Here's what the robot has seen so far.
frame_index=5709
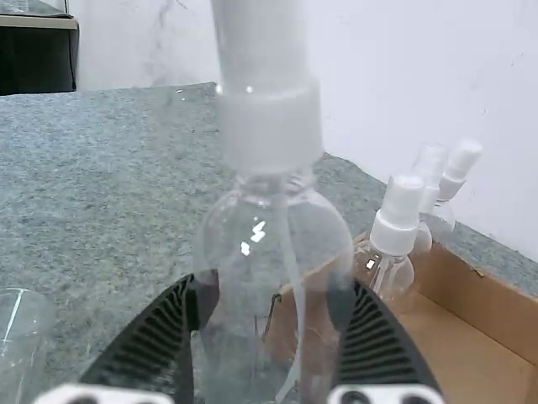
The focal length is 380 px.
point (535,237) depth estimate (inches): 16.6
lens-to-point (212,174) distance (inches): 17.2
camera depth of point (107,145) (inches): 18.3
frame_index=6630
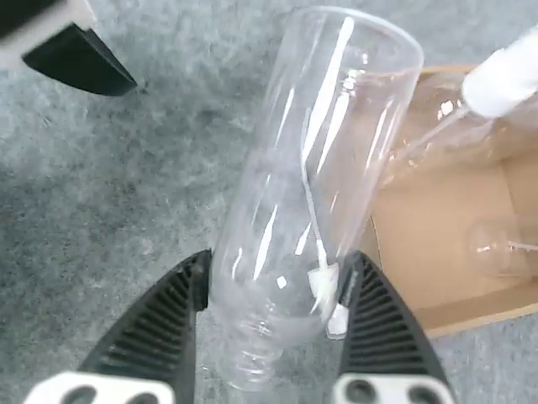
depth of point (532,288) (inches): 10.2
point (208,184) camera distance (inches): 9.6
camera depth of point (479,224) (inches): 10.9
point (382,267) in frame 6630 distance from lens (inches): 9.9
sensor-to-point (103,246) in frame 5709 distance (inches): 12.4
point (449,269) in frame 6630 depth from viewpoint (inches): 10.4
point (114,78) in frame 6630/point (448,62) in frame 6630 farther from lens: point (448,62) in frame 6630
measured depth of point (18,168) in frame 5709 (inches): 15.8
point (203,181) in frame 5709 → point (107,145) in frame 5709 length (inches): 5.4
